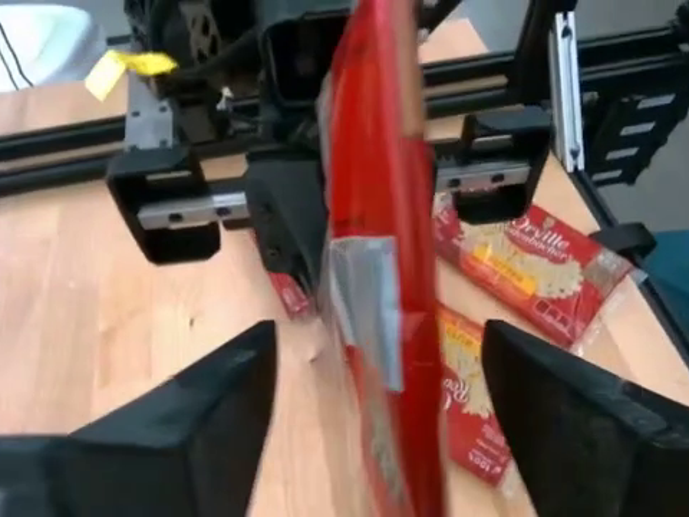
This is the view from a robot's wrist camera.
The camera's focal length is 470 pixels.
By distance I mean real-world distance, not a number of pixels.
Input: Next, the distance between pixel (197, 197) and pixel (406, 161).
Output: 5.3 in
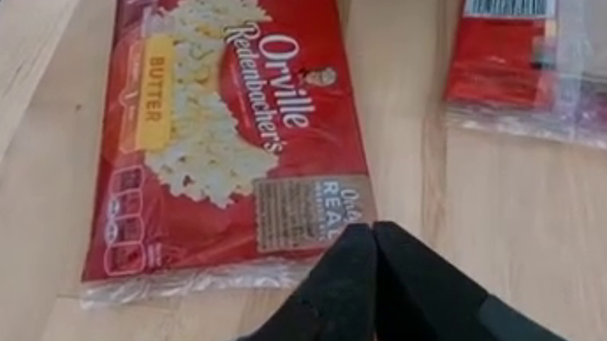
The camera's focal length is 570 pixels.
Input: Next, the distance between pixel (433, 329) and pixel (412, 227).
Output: 5.8 in
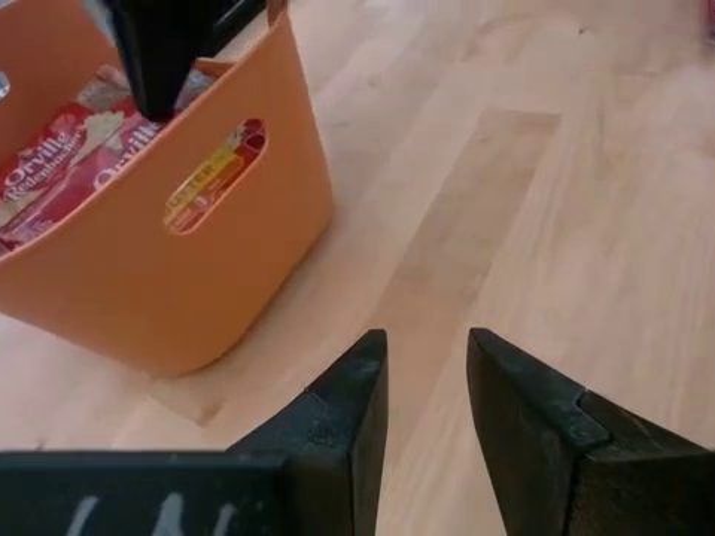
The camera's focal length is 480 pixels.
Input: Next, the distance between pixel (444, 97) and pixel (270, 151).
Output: 6.5 in
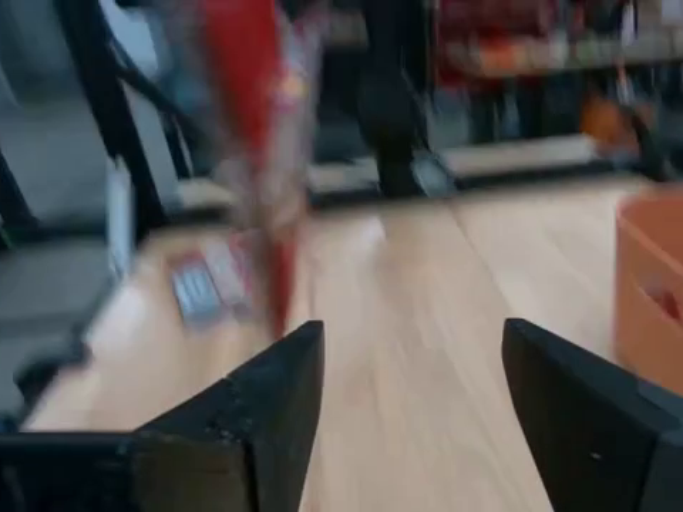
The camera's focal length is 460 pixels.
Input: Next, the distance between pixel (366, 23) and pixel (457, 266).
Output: 12.4 in
